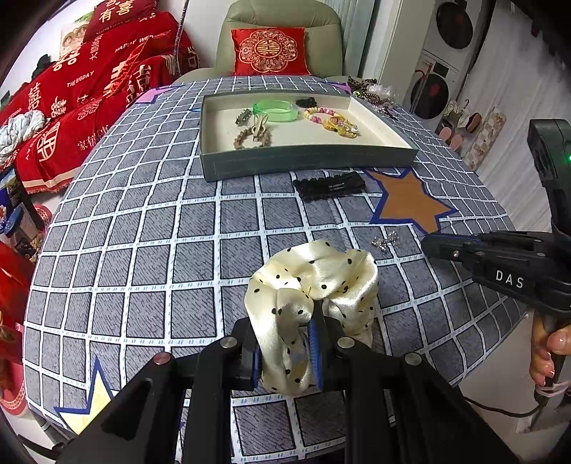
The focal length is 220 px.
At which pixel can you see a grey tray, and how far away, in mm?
(302, 162), 230 mm

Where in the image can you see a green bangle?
[275,111]

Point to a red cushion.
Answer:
(268, 49)

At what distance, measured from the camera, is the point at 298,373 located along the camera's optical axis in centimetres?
8.5

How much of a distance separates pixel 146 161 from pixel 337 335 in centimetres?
29.3

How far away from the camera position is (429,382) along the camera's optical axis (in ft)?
0.16

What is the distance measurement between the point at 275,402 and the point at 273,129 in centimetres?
32.0

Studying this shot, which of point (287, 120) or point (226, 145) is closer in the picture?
point (226, 145)

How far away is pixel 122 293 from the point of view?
13.8 cm

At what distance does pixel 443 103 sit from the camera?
1.39 meters

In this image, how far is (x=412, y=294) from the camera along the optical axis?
168 mm

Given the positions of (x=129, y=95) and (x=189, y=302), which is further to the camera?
(x=129, y=95)

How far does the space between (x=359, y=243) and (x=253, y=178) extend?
126 millimetres

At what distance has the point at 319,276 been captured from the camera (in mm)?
98

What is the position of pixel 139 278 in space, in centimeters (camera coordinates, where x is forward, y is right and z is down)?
(14.8, -12.1, 2.8)

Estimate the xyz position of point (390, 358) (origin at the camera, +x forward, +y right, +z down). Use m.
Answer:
(0.068, 0.038, 0.043)

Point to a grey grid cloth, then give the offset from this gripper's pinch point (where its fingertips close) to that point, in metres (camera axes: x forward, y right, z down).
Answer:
[143, 228], offset (0.044, -0.136, -0.049)

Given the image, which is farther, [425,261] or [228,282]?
[425,261]

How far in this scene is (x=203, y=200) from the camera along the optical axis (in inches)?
7.84

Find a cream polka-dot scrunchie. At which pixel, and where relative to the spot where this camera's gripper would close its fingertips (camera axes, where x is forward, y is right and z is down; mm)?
[313,285], offset (-33, 12, -16)

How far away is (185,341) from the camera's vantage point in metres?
0.13

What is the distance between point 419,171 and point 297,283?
12.05 inches
